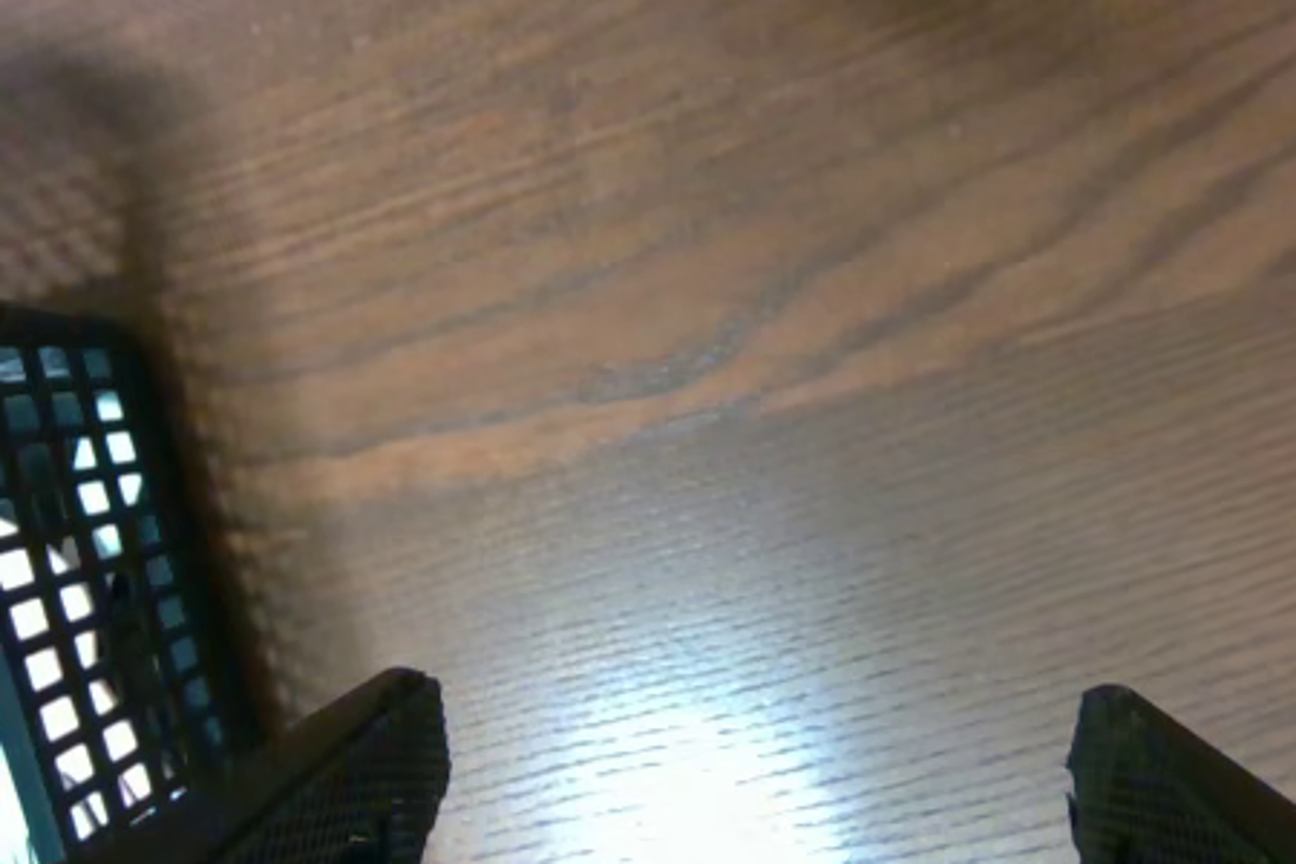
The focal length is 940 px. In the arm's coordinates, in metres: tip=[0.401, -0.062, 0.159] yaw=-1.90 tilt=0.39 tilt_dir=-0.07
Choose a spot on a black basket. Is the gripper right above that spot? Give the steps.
Black basket: pixel (21, 545)
Spot straight below the gripper: (817, 500)
Offset right in the image ~ -0.183 m
Offset up in the image ~ -0.005 m
Image right, in the arm's axes = (cos(yaw), sin(yaw)) = (cos(-1.90), sin(-1.90)) = (-0.323, -0.946)
Image up, in the arm's axes = (-sin(yaw), cos(yaw)) = (0.946, -0.323)
Move = offset right * image right + offset up * image up = -0.183 * (-0.323, -0.946) + (-0.005) * (0.946, -0.323) = (0.054, 0.175) m
Target = tip + move = (0.401, -0.062) + (0.054, 0.175) = (0.455, 0.113) m
Length of the move = sqrt(0.054**2 + 0.175**2) = 0.183 m
Lined up (within 0.02 m)? 0.183 >= 0.02, so no
